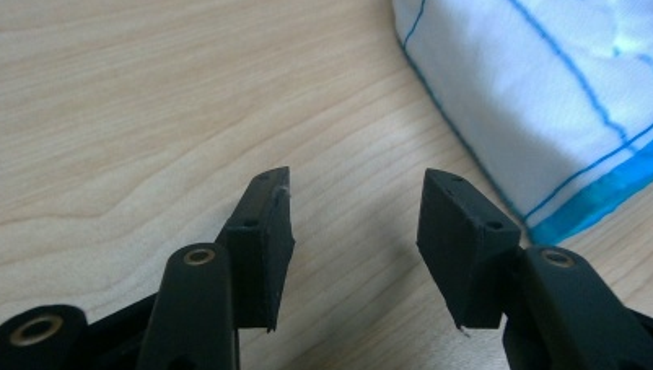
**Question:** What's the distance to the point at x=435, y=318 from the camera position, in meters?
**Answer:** About 0.10 m.

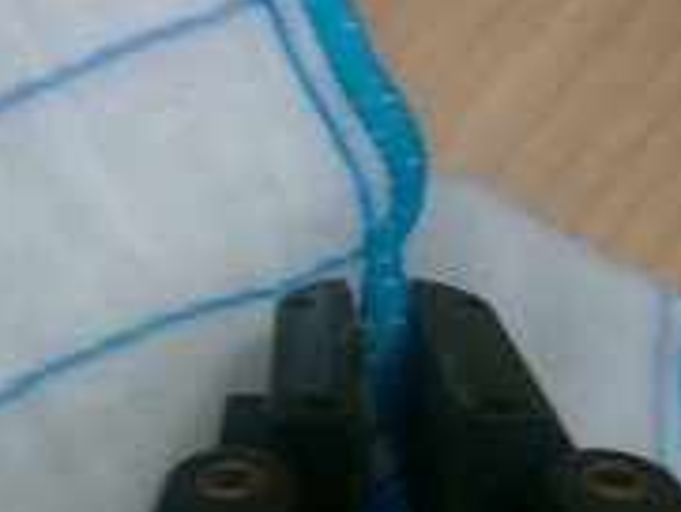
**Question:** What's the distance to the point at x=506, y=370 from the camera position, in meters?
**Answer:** About 0.08 m.

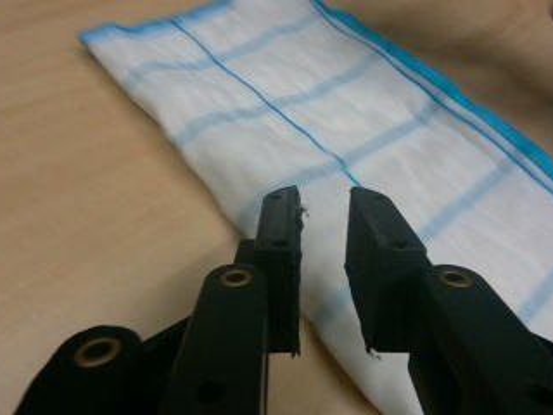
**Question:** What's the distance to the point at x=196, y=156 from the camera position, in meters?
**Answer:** About 0.17 m.

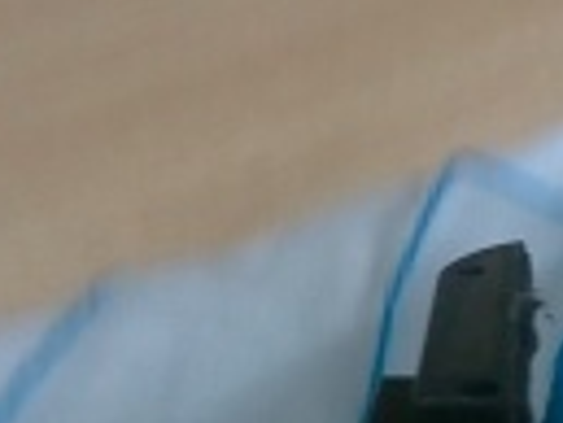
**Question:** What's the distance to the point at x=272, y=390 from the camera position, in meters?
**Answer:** About 0.16 m.

